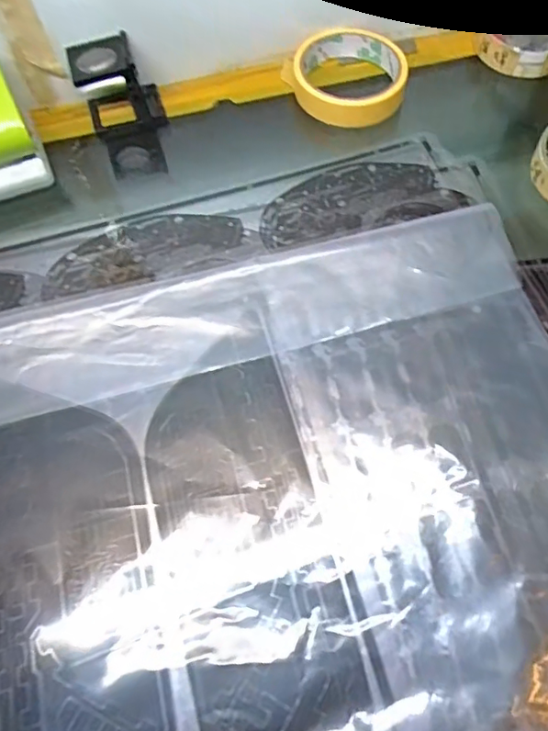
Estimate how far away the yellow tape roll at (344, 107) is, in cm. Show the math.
Edges: (282, 73), (409, 73)
True size: about 10.0 cm
Size in pixels = 409 - 282 = 127 px
Focal length: about 540 px
Depth = focal length * true size / size in pixels = 540 * 10.0 / 127 = 42.5 cm
